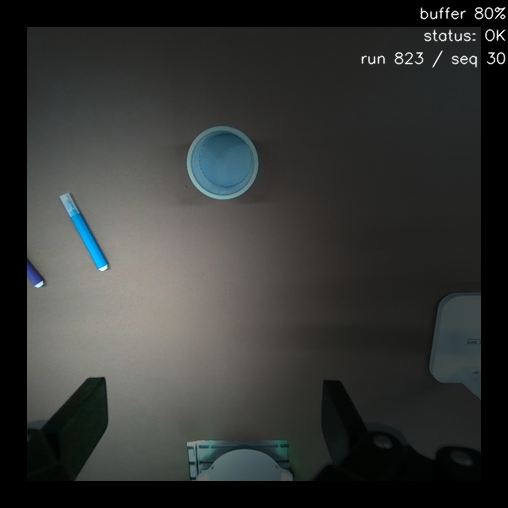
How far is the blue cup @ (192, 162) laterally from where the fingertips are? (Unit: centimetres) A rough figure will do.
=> 5 centimetres to the left
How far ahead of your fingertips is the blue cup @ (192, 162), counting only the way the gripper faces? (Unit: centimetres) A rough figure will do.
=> roughly 33 centimetres
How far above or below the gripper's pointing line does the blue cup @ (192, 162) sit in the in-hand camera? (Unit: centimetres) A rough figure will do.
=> 14 centimetres up
